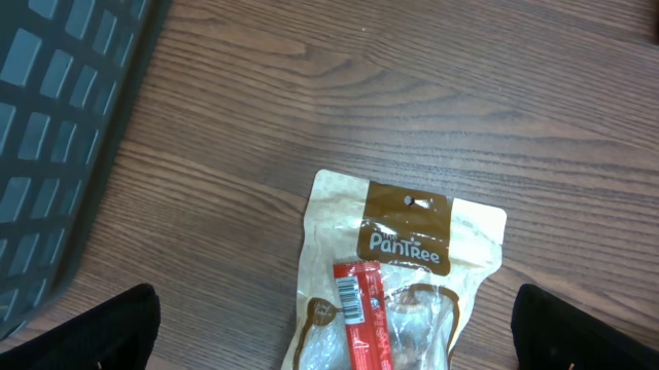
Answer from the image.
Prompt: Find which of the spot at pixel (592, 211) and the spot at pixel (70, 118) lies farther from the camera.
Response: The spot at pixel (592, 211) sits farther back.

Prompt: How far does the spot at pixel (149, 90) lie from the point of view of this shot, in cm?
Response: About 28.2 centimetres from the camera.

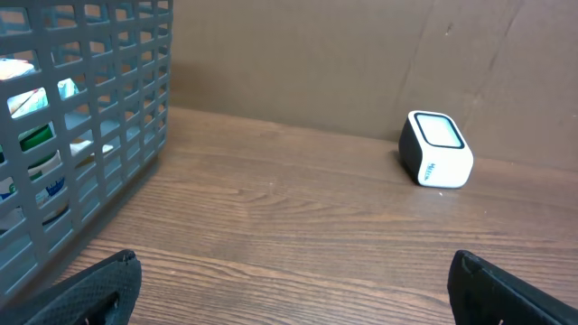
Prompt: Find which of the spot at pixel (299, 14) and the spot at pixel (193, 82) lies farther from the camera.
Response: The spot at pixel (193, 82) sits farther back.

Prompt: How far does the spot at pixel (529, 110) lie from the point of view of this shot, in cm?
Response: About 57.2 centimetres from the camera.

